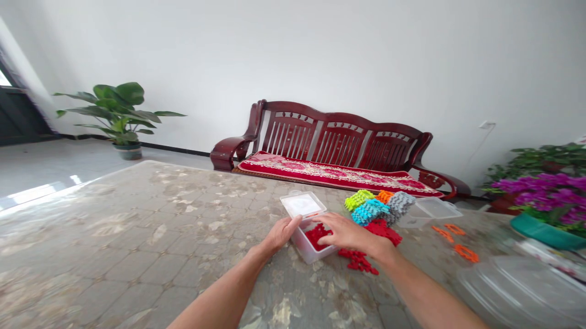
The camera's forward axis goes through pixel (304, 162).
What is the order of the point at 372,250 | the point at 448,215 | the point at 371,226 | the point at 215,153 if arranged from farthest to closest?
the point at 215,153 > the point at 448,215 > the point at 371,226 > the point at 372,250

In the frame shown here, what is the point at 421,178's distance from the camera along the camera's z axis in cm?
141.7

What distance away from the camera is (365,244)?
0.279m

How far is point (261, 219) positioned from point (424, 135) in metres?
1.722

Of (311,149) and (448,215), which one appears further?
(311,149)

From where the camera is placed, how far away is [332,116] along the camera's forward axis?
4.330 ft

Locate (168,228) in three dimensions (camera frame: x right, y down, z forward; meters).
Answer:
(-0.346, 0.223, 0.366)

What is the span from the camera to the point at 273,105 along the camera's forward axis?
4.153 feet

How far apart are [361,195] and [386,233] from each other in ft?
0.546

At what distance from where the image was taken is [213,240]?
1.155 ft

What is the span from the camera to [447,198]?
1094 mm

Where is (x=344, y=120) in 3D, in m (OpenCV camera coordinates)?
(0.382, -0.526, 1.352)

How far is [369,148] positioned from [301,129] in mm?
729

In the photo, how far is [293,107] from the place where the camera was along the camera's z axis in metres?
1.285

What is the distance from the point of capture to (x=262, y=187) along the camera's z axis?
600 millimetres

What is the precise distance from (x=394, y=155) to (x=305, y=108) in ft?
3.687

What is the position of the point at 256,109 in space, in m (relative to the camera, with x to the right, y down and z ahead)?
(-0.412, -0.607, 1.236)

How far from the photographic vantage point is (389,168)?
157.7cm

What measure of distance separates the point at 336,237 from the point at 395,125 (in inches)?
58.97

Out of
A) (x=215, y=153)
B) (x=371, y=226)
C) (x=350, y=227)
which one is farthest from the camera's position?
(x=215, y=153)

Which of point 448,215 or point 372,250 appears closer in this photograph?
point 372,250

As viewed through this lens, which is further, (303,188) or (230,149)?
(230,149)

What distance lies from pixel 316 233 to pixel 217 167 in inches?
32.73
